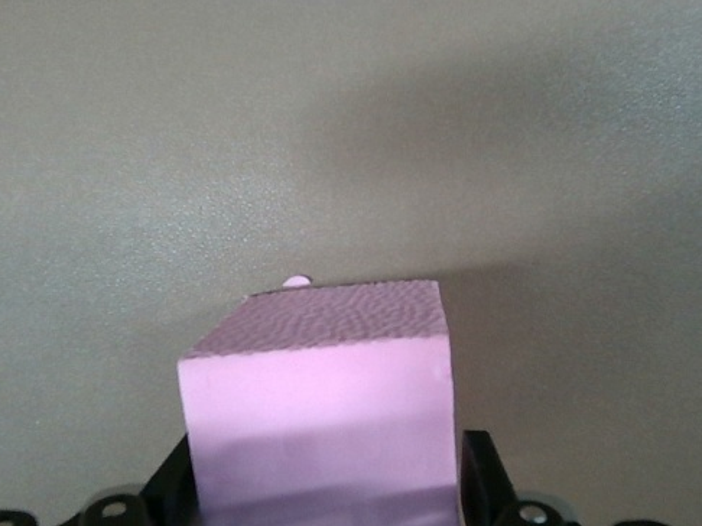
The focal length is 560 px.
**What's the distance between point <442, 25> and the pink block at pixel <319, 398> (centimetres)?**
11.4 centimetres

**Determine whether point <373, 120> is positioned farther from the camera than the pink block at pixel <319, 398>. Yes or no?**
yes

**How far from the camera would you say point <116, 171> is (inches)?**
7.1 inches

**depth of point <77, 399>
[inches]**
7.6 inches

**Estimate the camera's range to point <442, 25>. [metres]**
0.165 metres

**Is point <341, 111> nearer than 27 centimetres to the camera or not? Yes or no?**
yes

